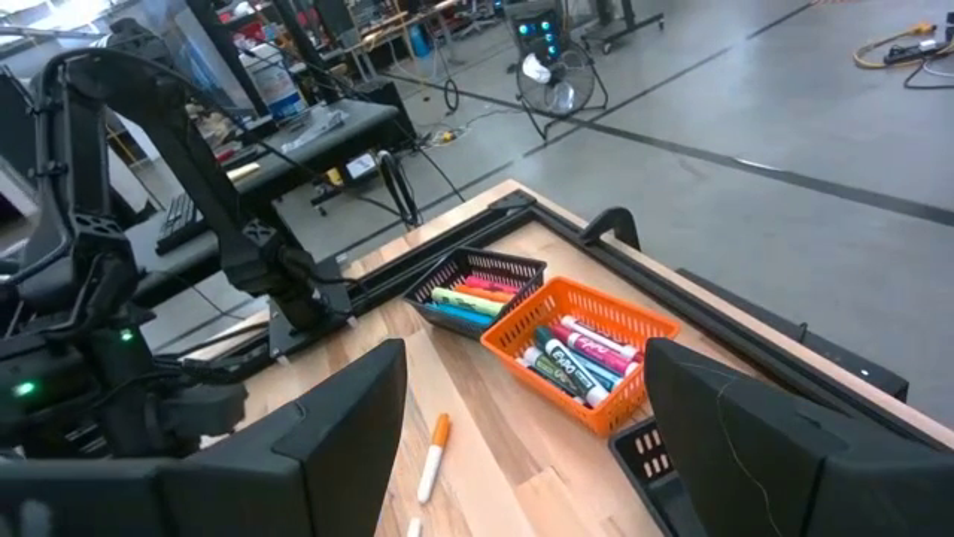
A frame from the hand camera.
In this photo, the way the red marker at x=594, y=351 must go, left or right, to reach the orange-capped marker at x=441, y=427 is left.
The blue marker at x=474, y=318 is, relative to the gripper in this image, on the left.
Considering only the image's vertical axis, the way the blue marker at x=474, y=318 lies from the orange-capped marker at x=441, y=427 is up.
